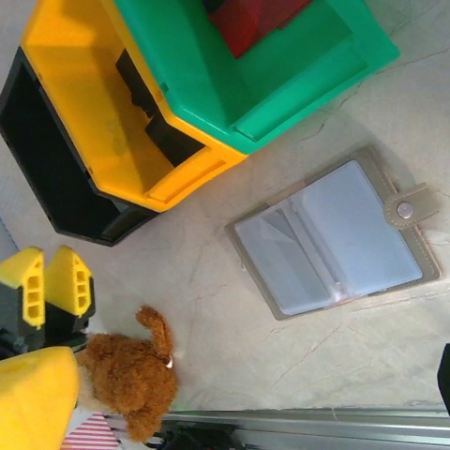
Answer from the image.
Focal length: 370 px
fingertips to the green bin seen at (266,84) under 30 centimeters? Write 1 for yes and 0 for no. 1
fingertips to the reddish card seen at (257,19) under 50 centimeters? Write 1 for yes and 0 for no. 1
